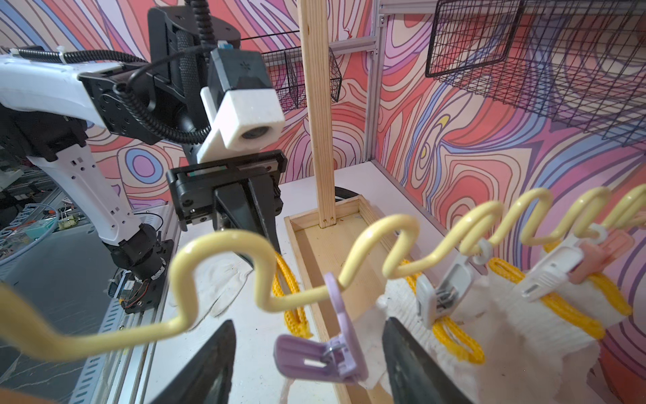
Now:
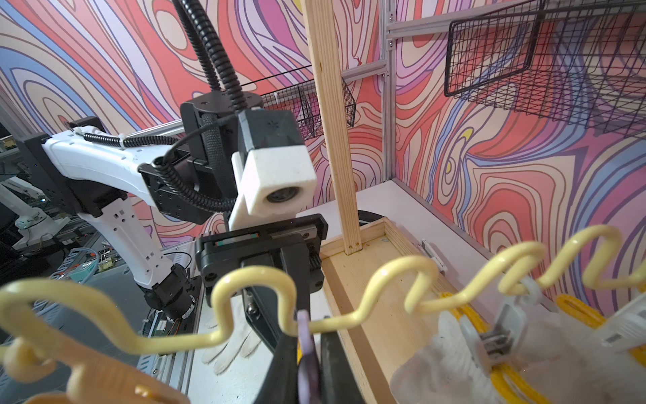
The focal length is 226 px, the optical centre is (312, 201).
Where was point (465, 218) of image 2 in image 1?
[433, 201]
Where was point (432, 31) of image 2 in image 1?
[424, 11]
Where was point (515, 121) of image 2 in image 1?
[487, 111]
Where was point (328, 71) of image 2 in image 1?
[315, 36]
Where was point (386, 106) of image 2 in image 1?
[372, 85]
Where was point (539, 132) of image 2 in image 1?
[506, 124]
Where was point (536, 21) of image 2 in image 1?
[517, 13]
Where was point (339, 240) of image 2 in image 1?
[314, 214]
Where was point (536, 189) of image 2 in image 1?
[496, 177]
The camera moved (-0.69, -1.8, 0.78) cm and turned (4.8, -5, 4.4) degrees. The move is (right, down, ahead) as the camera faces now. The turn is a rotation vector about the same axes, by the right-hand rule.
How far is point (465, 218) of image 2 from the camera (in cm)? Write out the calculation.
Match in image 1: (433, 201)
Lens distortion: small
Without the rotation = (433, 201) rotated by (-4.8, 5, -4.4) degrees = (460, 210)
Disparity in y = 210 - 218 = -8 px, too small to triangulate
Estimated depth ≈ 61.4 cm
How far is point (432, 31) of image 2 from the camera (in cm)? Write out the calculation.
Match in image 1: (424, 11)
Lens distortion: small, but non-square pixels can throw off triangulation
Estimated depth ≈ 53.6 cm
